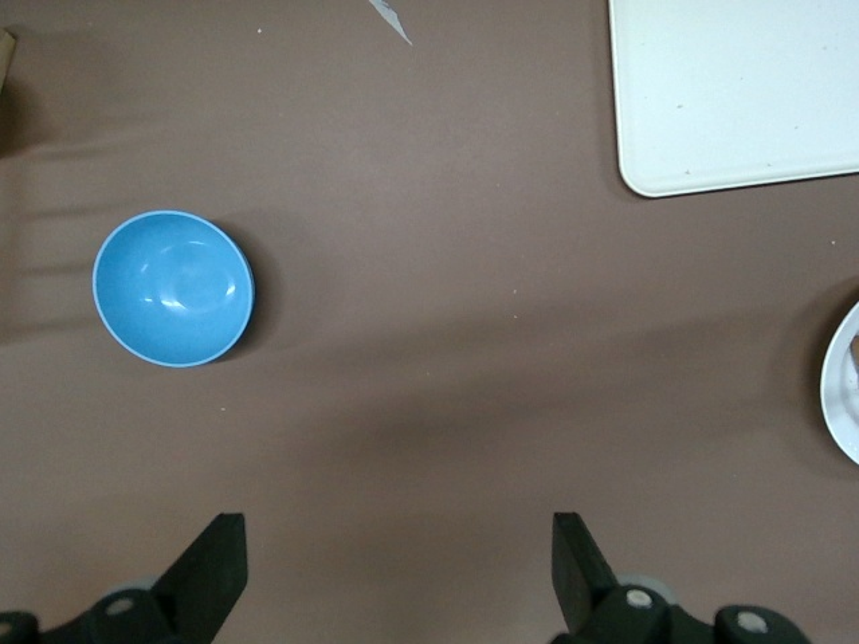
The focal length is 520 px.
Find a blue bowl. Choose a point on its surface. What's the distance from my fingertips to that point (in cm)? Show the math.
Where the fingertips would meet: pixel (401, 524), depth ≈ 16.4 cm
Blue bowl: pixel (171, 278), depth ≈ 47.6 cm
Forward = object depth − fingertip depth = 47.6 − 16.4 = 31.2 cm
Right of the fingertips ≈ -23.2 cm
Down from the fingertips ≈ -10.8 cm
Total distance = √(forward² + right² + down²) = √(31.2² + (-23.2)² + (-10.8)²) = 40.4 cm
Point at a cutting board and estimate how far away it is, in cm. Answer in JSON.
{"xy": [738, 90], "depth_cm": 47.5}
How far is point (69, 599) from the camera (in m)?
0.546
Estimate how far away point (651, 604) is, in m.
0.101
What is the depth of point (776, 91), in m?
0.476
